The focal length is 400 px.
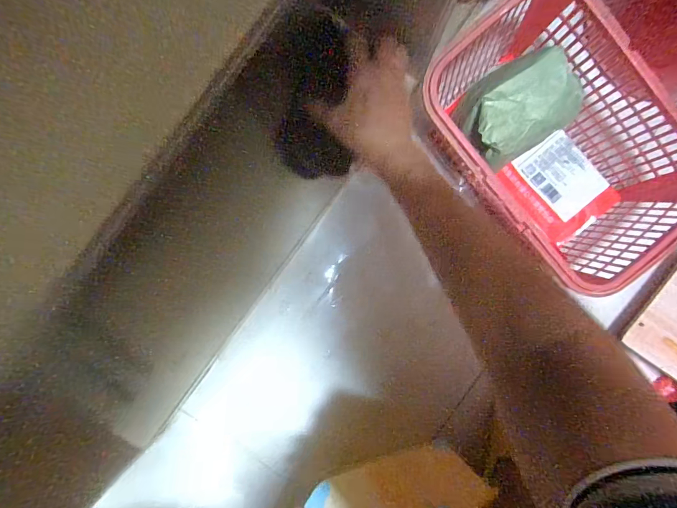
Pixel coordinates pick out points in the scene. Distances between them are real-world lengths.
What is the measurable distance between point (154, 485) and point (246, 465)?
11.9cm

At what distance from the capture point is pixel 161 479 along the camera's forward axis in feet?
1.803

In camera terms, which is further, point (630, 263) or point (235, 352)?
point (235, 352)

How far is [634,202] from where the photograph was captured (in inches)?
19.09

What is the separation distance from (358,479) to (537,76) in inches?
17.34

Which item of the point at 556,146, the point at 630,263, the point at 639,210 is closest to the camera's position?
the point at 630,263

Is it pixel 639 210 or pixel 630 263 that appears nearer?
pixel 630 263

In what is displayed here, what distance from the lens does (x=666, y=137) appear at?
1.357 ft

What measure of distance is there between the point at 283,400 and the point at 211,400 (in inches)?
3.87

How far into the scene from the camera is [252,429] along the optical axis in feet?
1.840

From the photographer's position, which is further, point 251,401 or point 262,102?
point 251,401

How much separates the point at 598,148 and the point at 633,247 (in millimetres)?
158

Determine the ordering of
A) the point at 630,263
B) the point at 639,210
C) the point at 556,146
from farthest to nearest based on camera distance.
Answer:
the point at 556,146 > the point at 639,210 > the point at 630,263

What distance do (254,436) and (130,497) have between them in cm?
17.0

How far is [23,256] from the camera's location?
12.99 inches

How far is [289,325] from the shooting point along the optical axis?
0.562m

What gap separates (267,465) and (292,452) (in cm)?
3.8

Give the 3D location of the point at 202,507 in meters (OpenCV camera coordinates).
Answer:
(-0.178, 0.338, 0.542)

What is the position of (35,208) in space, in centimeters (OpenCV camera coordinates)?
(-23.1, -3.5, 33.1)

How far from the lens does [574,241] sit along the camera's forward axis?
51.4 cm

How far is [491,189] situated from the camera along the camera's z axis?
0.397 meters

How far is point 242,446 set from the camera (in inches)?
21.94

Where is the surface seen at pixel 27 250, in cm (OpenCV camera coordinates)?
(-23.8, -0.2, 33.2)
